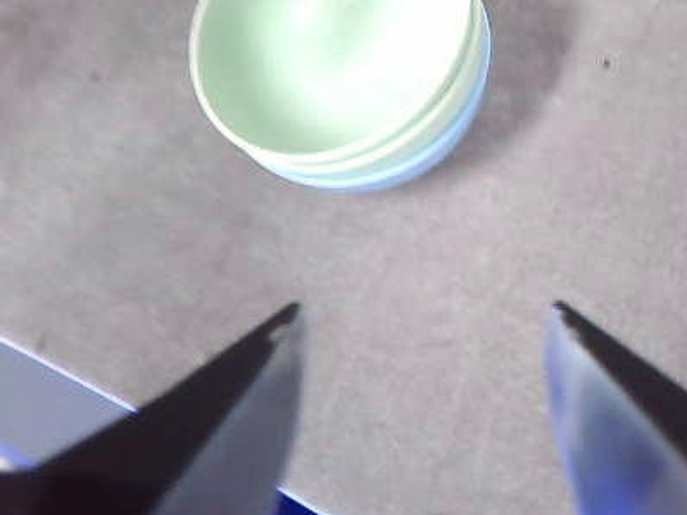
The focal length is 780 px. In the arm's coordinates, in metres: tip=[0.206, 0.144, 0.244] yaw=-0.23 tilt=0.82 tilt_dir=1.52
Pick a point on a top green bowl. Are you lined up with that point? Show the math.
Top green bowl: at (332, 40)
Going straight down, the gripper lands at: (518, 451)
Gap right in the image ≈ -0.088 m
Gap up in the image ≈ 0.201 m
Image right, in the arm's axes = (cos(yaw), sin(yaw)) = (cos(-0.23), sin(-0.23)) = (0.974, -0.228)
Image up, in the arm's axes = (-sin(yaw), cos(yaw)) = (0.228, 0.974)
Move = gap right × image right + gap up × image up = -0.088 × (0.974, -0.228) + 0.201 × (0.228, 0.974) = (-0.040, 0.216) m
New position = tip + move = (0.206, 0.144) + (-0.040, 0.216) = (0.166, 0.360) m
Length of the move = √((-0.040)² + 0.216²) = 0.220 m
Lined up (within 0.02 m)? 0.220 ≥ 0.02, so no
